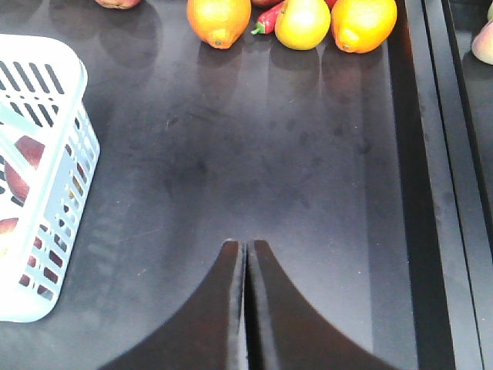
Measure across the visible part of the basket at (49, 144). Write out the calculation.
True span ≈ 27.1 cm
Opposite edges: (49, 38), (49, 311)
Span in the image = 311 - 38 = 273 px
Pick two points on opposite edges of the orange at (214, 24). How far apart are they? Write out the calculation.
True span ≈ 8.3 cm
Opposite edges: (190, 24), (247, 24)
Span in the image = 247 - 190 = 57 px
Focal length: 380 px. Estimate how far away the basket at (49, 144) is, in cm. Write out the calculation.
Distance = focal length * true span / span in the image = 380 * 27.1 / 273 = 37.7 cm
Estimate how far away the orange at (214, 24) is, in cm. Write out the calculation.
Distance = focal length * true span / span in the image = 380 * 8.3 / 57 = 55.3 cm
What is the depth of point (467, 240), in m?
0.384
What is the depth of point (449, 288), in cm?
36.2
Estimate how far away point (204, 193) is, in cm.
47.3
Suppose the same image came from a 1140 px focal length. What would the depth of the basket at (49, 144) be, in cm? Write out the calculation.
Distance = focal length * true span / span in the image = 1140 * 27.1 / 273 = 113.2 cm
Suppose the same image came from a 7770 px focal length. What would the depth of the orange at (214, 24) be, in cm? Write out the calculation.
Distance = focal length * true span / span in the image = 7770 * 8.3 / 57 = 1131.4 cm
